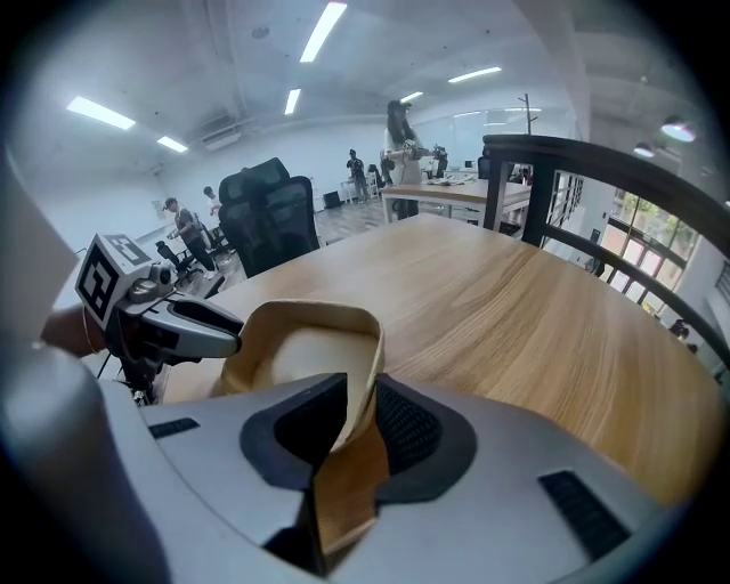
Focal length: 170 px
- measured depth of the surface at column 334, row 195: 469.2 cm
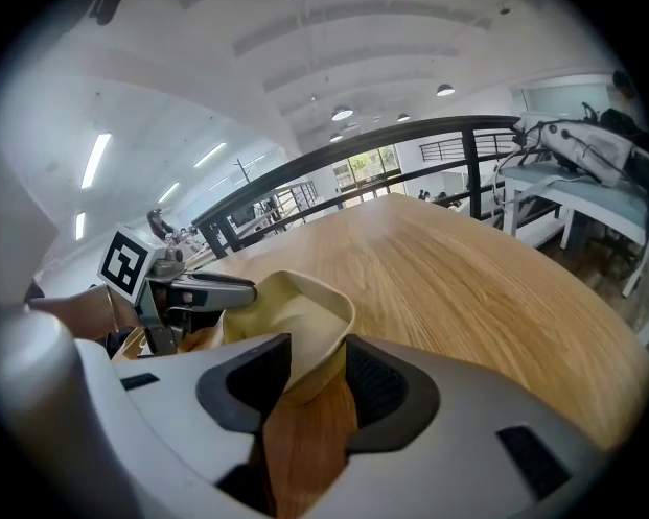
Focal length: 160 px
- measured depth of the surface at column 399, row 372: 5.2 cm
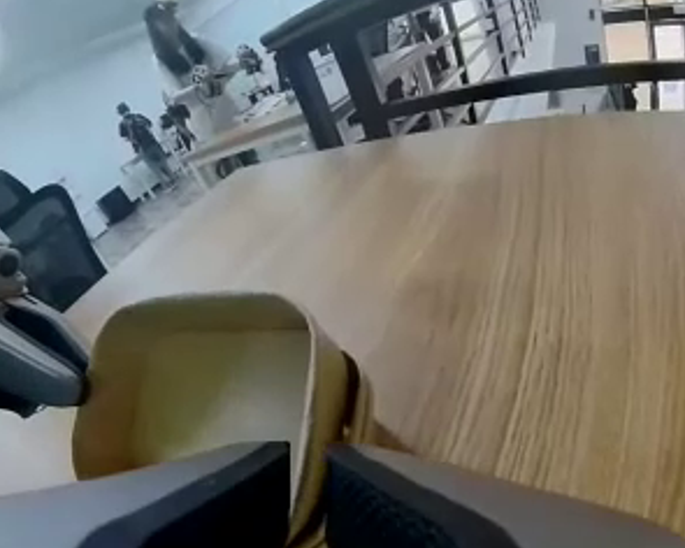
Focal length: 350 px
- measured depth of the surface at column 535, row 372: 18.8 cm
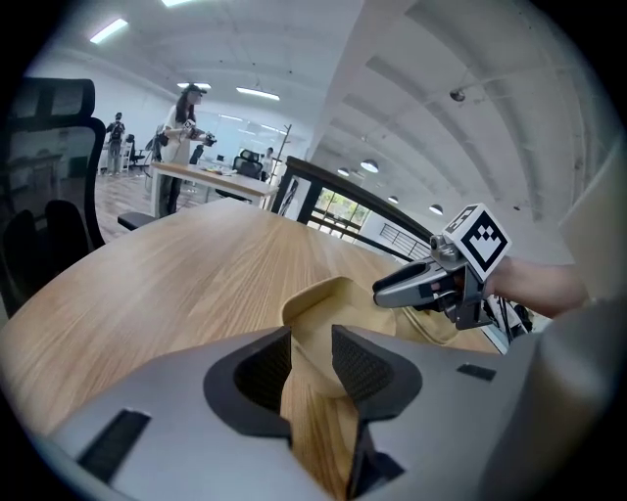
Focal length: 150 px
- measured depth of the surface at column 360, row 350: 7.7 cm
